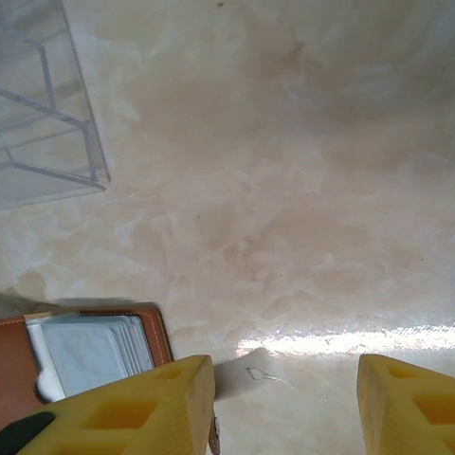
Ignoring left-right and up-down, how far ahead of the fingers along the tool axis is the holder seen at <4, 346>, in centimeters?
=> About 11.1 cm.
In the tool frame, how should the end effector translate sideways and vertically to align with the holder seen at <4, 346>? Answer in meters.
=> Shift 0.178 m to the left and 0.095 m down.
